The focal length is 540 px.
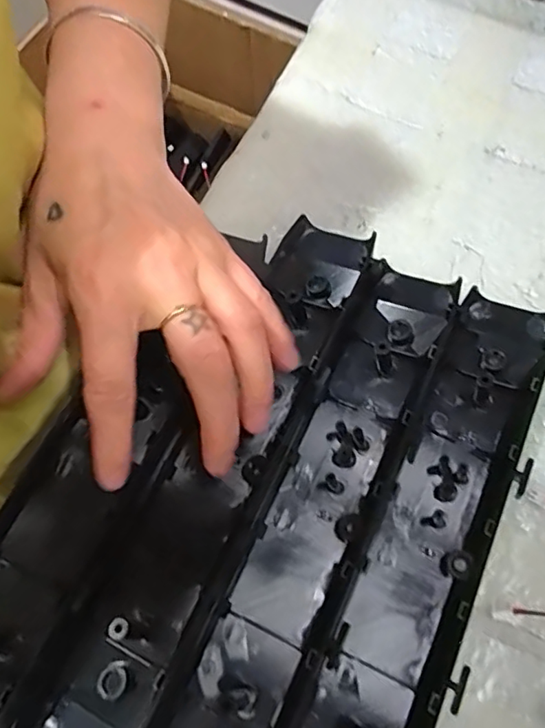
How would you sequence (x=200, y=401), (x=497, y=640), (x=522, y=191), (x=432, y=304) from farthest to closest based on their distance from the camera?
(x=522, y=191) → (x=432, y=304) → (x=497, y=640) → (x=200, y=401)

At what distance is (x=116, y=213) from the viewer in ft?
0.71

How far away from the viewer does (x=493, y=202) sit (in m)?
0.33

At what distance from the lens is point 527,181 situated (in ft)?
1.08

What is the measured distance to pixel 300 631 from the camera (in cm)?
23.9

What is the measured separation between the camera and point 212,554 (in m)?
0.26

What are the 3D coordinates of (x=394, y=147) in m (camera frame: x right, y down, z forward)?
(0.079, -0.138, 0.341)

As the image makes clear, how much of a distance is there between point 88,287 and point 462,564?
0.20 metres

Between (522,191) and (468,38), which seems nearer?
(522,191)

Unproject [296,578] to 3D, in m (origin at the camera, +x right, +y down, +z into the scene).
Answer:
(0.011, 0.099, 0.248)

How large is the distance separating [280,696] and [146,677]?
0.188 ft

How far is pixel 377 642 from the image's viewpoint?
238 millimetres

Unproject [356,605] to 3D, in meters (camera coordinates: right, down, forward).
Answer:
(0.039, 0.110, 0.245)

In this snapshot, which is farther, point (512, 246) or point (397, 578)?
point (512, 246)

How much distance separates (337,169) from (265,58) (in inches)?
30.07

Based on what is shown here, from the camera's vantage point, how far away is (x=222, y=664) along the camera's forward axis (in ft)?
0.77

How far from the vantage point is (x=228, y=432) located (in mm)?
213

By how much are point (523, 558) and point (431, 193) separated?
0.21 metres

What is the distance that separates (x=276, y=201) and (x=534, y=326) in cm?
16.4

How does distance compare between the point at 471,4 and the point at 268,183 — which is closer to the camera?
the point at 268,183

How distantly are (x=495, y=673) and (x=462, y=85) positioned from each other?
35.3 cm

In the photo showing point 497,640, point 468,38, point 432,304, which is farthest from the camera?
point 468,38

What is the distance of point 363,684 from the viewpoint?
233 mm
